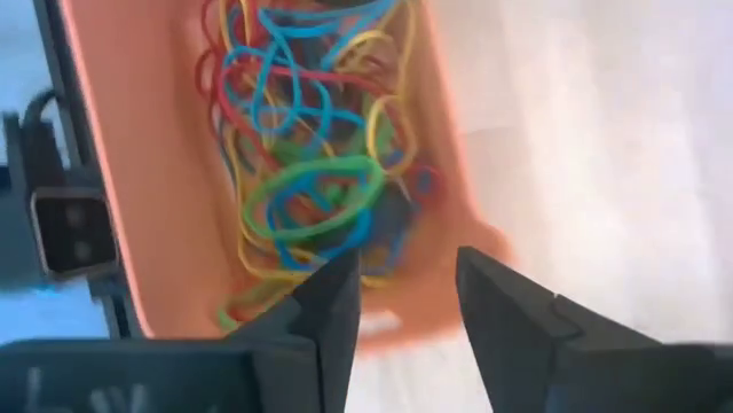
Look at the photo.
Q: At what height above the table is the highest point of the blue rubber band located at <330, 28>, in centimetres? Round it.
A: 2cm
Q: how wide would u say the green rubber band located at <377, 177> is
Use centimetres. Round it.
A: 4cm
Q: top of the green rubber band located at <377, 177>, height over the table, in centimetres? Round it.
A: 3cm
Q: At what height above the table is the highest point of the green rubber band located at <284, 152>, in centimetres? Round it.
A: 2cm
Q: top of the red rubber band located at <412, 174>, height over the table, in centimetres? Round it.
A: 2cm
